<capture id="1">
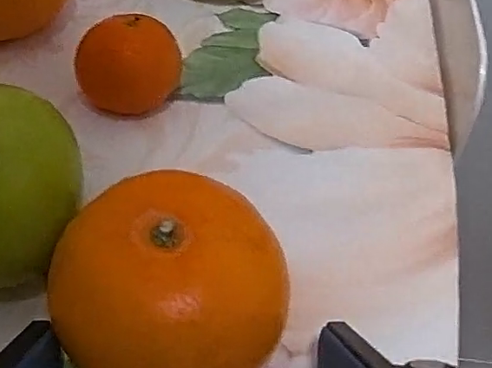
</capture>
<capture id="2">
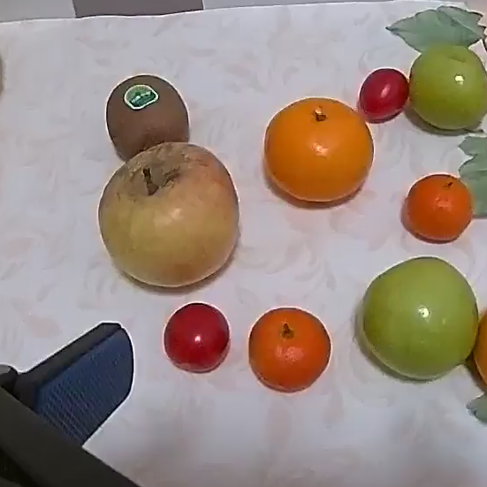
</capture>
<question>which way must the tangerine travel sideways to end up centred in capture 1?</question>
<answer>right</answer>
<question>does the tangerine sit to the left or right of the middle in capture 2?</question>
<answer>right</answer>
